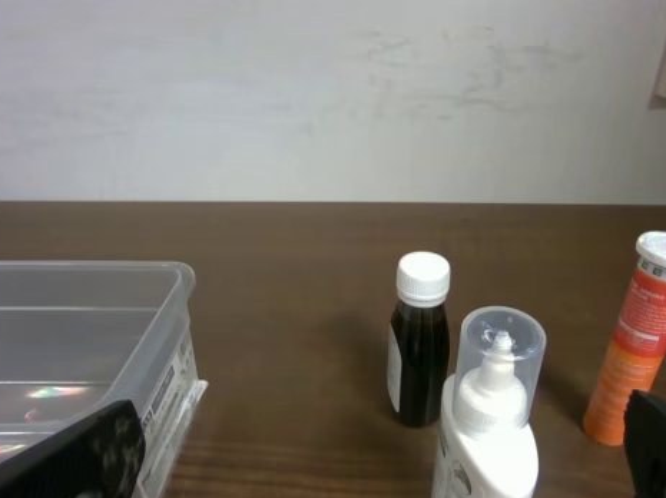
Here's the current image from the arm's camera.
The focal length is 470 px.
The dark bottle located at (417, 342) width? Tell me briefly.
I'd put it at 36 millimeters.

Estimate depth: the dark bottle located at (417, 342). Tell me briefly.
It's about 272 millimeters away.

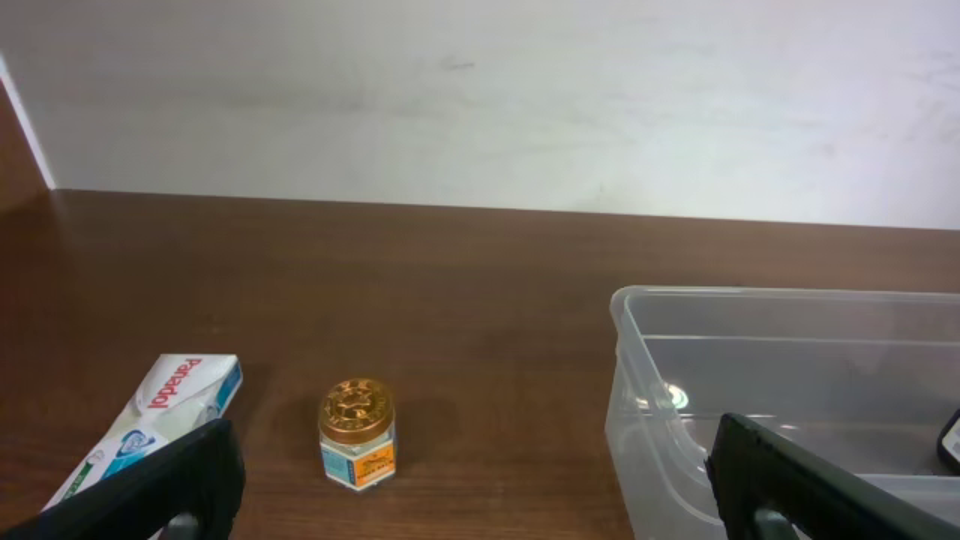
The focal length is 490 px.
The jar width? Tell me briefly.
I'd put it at 38 millimeters.

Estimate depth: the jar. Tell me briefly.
It's about 251 millimeters away.

